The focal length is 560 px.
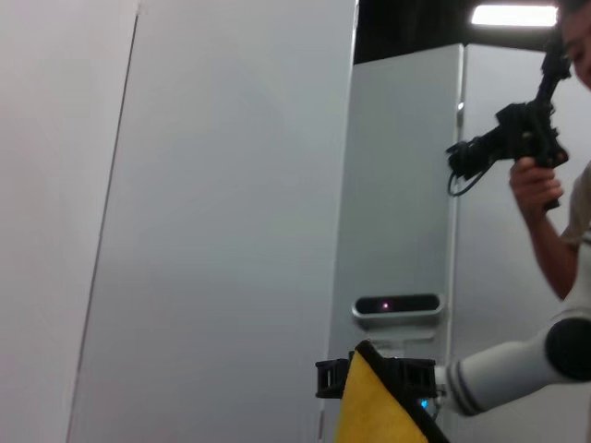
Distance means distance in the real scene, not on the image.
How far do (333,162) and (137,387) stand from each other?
465 mm

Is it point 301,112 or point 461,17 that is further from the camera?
point 461,17

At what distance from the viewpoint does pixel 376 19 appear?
12.957 feet

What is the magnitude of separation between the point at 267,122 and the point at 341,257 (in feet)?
2.154

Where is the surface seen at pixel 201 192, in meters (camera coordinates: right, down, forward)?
(-0.142, -0.052, 0.910)

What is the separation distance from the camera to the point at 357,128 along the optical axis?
156.4cm

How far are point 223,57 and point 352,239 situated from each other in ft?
2.270

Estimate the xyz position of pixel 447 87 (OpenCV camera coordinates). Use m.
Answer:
(0.401, -0.349, 1.437)

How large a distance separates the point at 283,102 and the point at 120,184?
0.298 meters

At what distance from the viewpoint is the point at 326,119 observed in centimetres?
92.5

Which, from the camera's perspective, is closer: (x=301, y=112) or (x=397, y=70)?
(x=301, y=112)

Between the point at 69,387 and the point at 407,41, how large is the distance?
3.646 m

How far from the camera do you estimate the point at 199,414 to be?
0.850 meters

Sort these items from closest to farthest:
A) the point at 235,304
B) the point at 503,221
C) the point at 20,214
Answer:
the point at 20,214 → the point at 235,304 → the point at 503,221

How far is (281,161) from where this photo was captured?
91.4cm

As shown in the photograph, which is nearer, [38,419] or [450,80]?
[38,419]

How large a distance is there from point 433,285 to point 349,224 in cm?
28.5

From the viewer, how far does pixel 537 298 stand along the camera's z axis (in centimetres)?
128.7

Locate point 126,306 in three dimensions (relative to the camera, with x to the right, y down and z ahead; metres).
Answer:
(-0.255, 0.130, 0.884)

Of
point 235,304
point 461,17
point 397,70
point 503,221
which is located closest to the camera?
point 235,304

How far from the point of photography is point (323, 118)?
926 millimetres

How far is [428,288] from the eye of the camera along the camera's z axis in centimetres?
135.3

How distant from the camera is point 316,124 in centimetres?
92.4
